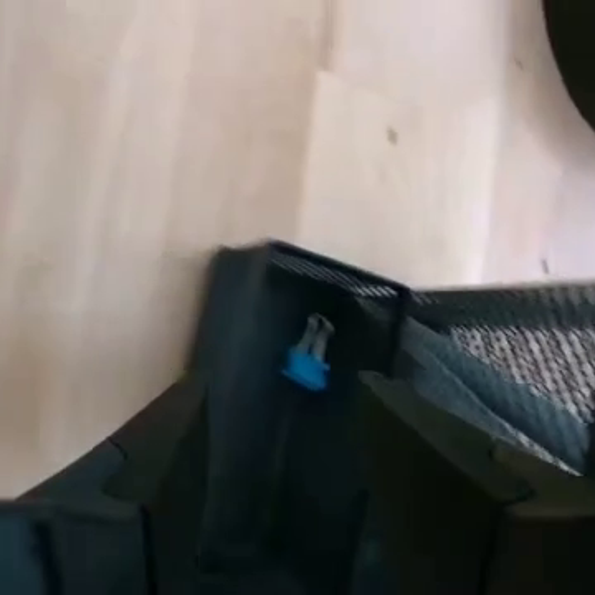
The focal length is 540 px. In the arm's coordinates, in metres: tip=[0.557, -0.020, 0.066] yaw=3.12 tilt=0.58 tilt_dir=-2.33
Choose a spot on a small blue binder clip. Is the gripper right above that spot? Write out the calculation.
Small blue binder clip: at (308, 369)
Where the gripper would land: (176, 369)
Offset right in the image ≈ 0.043 m
Offset up in the image ≈ 0.000 m
Image right, in the arm's axes = (cos(yaw), sin(yaw)) = (cos(3.12), sin(3.12)) = (-1.000, 0.022)
Image up, in the arm's axes = (-sin(yaw), cos(yaw)) = (-0.022, -1.000)
Move = offset right × image right + offset up × image up = 0.043 × (-1.000, 0.022) + 0.000 × (-0.022, -1.000) = (-0.043, 0.001) m
New position = tip + move = (0.557, -0.020) + (-0.043, 0.001) = (0.514, -0.019) m
Length of the move = √((-0.043)² + 0.001²) = 0.043 m
Lined up (within 0.02 m)? 0.043 ≥ 0.02, so no
